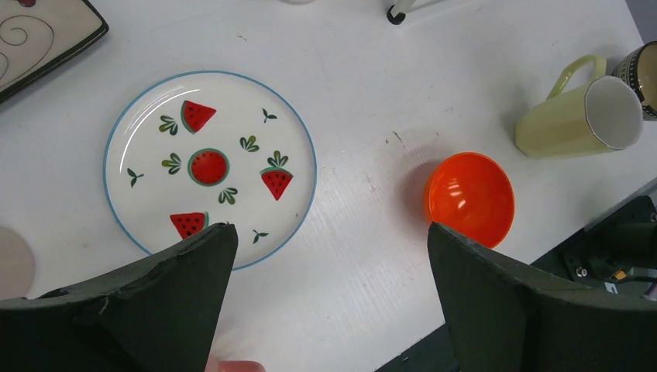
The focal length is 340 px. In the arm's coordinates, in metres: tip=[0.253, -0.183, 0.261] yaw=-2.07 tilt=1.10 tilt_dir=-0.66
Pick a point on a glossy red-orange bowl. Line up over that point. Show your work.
Glossy red-orange bowl: at (469, 190)
Going straight down, the gripper lands at: (267, 245)
Error right in the image ≈ 0.234 m
Error up in the image ≈ 0.068 m
Image right, in the arm's axes = (cos(yaw), sin(yaw)) = (cos(-2.07), sin(-2.07)) = (-0.479, -0.878)
Image up, in the arm's axes = (-sin(yaw), cos(yaw)) = (0.878, -0.479)
Move = error right × image right + error up × image up = 0.234 × (-0.479, -0.878) + 0.068 × (0.878, -0.479) = (-0.052, -0.238) m
New position = tip + move = (0.253, -0.183) + (-0.052, -0.238) = (0.201, -0.421) m
Distance to move = √((-0.052)² + (-0.238)²) = 0.244 m
Lined up already (within 0.02 m)? 0.244 ≥ 0.02, so no
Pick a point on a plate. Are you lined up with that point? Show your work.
Plate: at (211, 162)
Going straight down, the gripper lands at: (267, 245)
Error right in the image ≈ -0.064 m
Error up in the image ≈ 0.086 m
Image right, in the arm's axes = (cos(yaw), sin(yaw)) = (cos(-2.07), sin(-2.07)) = (-0.479, -0.878)
Image up, in the arm's axes = (-sin(yaw), cos(yaw)) = (0.878, -0.479)
Move = error right × image right + error up × image up = -0.064 × (-0.479, -0.878) + 0.086 × (0.878, -0.479) = (0.106, 0.015) m
New position = tip + move = (0.253, -0.183) + (0.106, 0.015) = (0.359, -0.168) m
Distance to move = √(0.106² + 0.015²) = 0.107 m
Lined up (within 0.02 m)? 0.107 ≥ 0.02, so no
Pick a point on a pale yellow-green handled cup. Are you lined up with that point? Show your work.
Pale yellow-green handled cup: at (587, 122)
Going straight down, the gripper lands at: (267, 245)
Error right in the image ≈ 0.315 m
Error up in the image ≈ 0.131 m
Image right, in the arm's axes = (cos(yaw), sin(yaw)) = (cos(-2.07), sin(-2.07)) = (-0.479, -0.878)
Image up, in the arm's axes = (-sin(yaw), cos(yaw)) = (0.878, -0.479)
Move = error right × image right + error up × image up = 0.315 × (-0.479, -0.878) + 0.131 × (0.878, -0.479) = (-0.036, -0.339) m
New position = tip + move = (0.253, -0.183) + (-0.036, -0.339) = (0.217, -0.522) m
Distance to move = √((-0.036)² + (-0.339)²) = 0.341 m
Lined up (within 0.02 m)? 0.341 ≥ 0.02, so no
